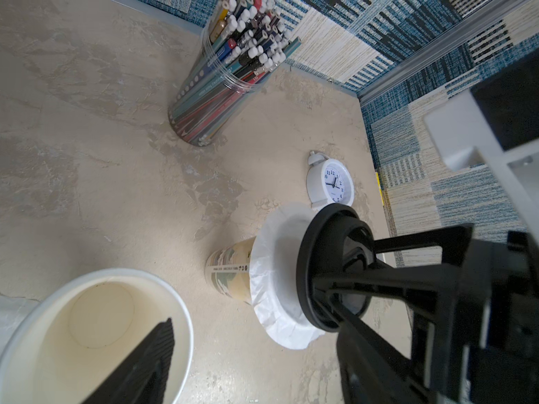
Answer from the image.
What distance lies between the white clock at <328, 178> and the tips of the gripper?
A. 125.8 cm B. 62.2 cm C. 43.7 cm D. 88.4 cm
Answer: C.
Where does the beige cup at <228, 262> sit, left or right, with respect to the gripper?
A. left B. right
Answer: A.
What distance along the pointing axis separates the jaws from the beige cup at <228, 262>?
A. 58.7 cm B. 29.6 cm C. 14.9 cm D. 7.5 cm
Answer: C.
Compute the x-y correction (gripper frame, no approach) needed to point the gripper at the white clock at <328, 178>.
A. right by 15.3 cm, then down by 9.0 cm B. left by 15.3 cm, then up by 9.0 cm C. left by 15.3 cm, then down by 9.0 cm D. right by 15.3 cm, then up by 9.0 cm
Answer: A.
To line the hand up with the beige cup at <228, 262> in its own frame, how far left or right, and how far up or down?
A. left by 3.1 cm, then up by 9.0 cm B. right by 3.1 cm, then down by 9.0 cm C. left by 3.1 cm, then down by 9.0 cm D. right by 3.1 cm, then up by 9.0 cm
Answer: C.
